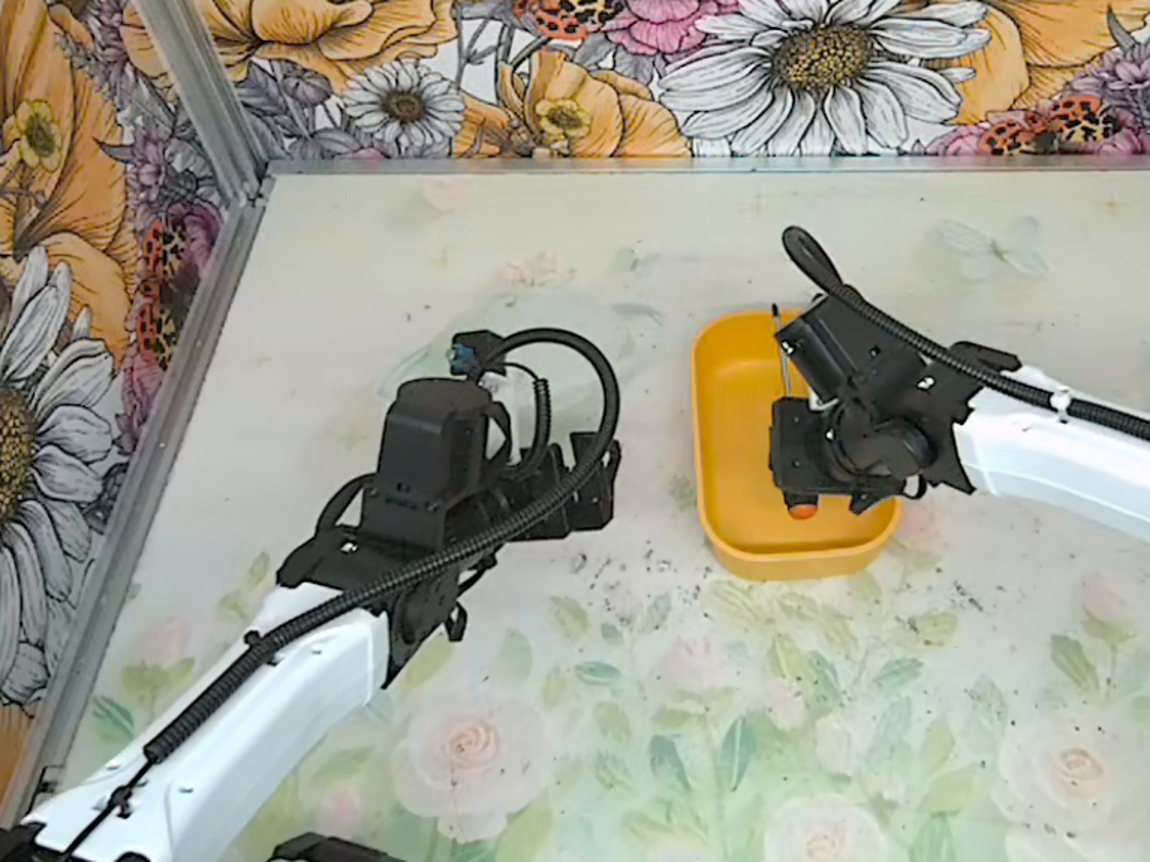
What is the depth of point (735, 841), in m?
0.809
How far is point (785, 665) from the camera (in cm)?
89.0
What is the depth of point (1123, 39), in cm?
115.8
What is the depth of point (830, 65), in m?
1.180
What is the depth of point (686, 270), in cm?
114.4
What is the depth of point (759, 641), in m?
0.904
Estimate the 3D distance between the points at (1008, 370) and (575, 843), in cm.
47.0
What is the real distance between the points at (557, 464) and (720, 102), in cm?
55.2
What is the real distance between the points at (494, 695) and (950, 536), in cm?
38.9
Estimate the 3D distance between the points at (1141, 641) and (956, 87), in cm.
58.3
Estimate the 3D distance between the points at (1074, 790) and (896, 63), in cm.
69.4
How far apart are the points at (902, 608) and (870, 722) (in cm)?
9.5
